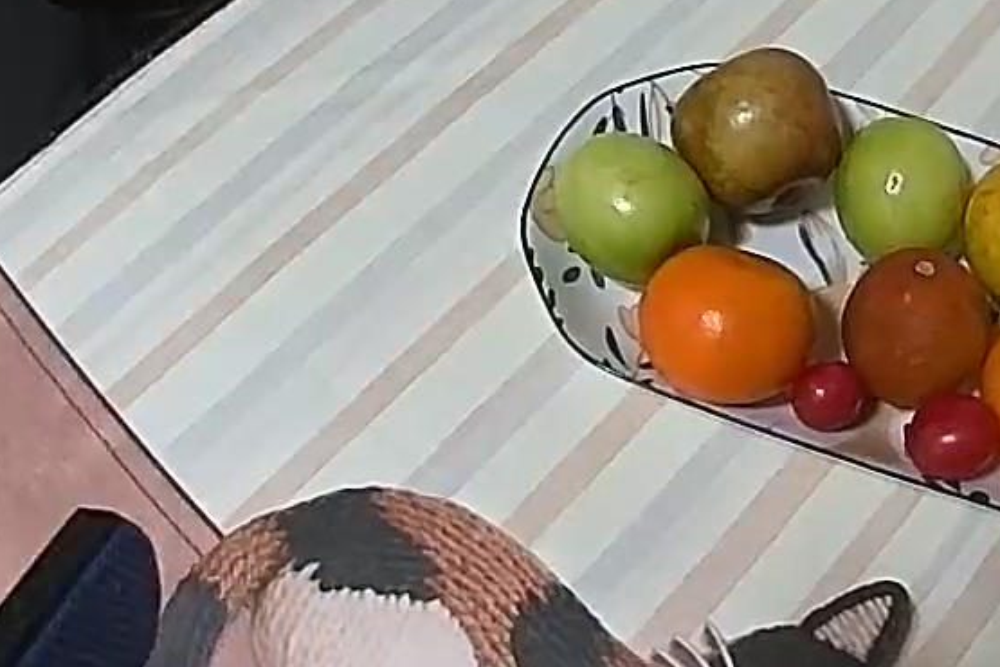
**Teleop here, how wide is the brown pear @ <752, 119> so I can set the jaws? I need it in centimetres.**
6.0

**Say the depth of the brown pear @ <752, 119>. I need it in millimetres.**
412

